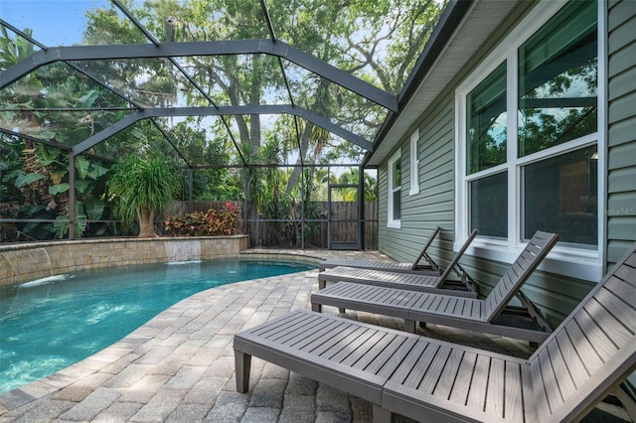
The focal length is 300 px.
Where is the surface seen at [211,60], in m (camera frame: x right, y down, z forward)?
(-2.52, -3.57, 6.96)

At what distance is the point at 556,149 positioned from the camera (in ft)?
7.12

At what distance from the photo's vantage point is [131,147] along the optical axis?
10.7 metres

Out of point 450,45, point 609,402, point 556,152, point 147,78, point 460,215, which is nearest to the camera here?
point 609,402

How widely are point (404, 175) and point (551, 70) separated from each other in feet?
14.0

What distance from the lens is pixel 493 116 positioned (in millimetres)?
3059

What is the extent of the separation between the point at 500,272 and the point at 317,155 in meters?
8.60

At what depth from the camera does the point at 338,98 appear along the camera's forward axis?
27.8ft

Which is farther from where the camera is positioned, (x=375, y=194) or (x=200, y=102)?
(x=375, y=194)

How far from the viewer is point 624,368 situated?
846mm

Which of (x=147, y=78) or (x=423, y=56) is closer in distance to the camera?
(x=423, y=56)

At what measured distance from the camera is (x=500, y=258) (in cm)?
281

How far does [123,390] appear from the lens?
179 centimetres

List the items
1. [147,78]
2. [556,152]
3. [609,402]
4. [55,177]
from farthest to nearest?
[55,177], [147,78], [556,152], [609,402]

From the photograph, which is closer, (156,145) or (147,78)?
(147,78)

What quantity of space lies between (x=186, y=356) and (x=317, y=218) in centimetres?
855

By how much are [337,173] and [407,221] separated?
9088 millimetres

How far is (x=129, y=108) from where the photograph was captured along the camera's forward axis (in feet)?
24.0

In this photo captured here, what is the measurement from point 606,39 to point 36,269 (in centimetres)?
896

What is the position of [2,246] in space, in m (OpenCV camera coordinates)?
(-5.98, 0.67, 5.60)

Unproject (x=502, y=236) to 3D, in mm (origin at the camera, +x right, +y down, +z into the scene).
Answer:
(1837, 253, 2943)

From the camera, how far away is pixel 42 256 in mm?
6238

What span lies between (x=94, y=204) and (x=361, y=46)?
10364mm
